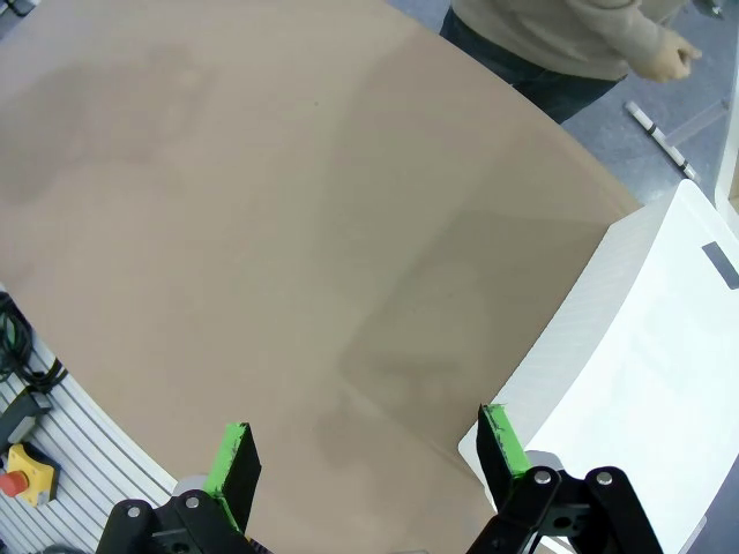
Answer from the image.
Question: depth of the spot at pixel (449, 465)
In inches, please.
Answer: 16

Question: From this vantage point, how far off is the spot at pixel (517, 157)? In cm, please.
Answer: 45

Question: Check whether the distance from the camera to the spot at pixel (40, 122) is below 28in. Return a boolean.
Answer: True

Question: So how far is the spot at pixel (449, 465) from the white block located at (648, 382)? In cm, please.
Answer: 23

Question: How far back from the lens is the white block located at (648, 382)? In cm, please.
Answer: 37

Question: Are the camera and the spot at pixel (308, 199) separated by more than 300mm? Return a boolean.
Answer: True

